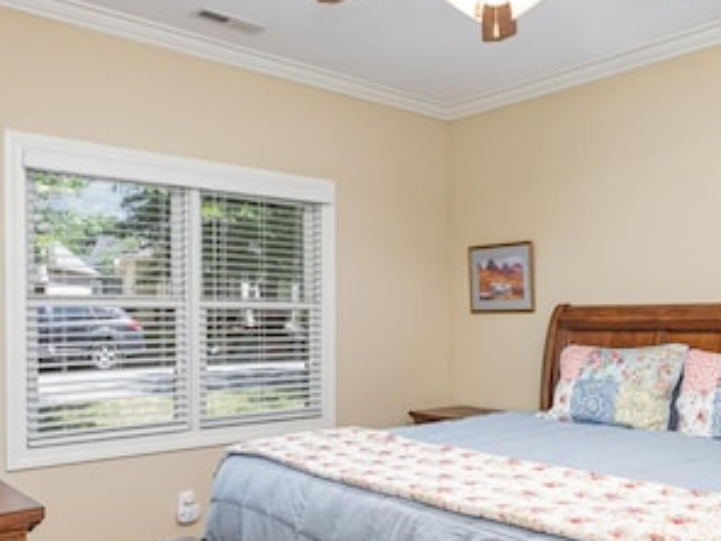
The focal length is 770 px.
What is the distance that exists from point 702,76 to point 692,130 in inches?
10.2

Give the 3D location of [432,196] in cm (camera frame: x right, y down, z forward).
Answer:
(49, -48, 515)

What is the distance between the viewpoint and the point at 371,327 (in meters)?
4.74

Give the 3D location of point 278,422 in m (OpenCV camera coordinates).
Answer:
(-0.44, 0.86, 4.36)

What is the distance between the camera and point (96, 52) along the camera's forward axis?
150 inches

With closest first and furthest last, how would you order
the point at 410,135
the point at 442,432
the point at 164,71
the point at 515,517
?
the point at 515,517, the point at 442,432, the point at 164,71, the point at 410,135

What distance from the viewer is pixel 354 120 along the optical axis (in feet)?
15.6

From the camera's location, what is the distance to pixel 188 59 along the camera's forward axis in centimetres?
410

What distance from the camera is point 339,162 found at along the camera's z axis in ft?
15.3

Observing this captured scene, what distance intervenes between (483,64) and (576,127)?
0.63m

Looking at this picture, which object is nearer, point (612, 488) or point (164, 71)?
point (612, 488)

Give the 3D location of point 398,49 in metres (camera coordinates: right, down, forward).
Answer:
(0.22, -1.14, 4.15)

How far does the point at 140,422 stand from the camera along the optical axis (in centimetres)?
387

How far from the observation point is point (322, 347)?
453 cm

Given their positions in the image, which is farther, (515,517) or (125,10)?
(125,10)

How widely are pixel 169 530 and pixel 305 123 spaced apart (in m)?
2.31

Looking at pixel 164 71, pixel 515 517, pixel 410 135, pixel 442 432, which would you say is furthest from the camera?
pixel 410 135

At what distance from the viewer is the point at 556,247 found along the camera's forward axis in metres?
4.45

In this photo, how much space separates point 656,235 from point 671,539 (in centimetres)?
259

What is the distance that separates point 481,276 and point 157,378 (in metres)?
2.09

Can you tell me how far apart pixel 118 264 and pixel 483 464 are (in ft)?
7.03

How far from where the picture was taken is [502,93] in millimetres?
4800

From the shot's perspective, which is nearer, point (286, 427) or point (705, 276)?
point (705, 276)
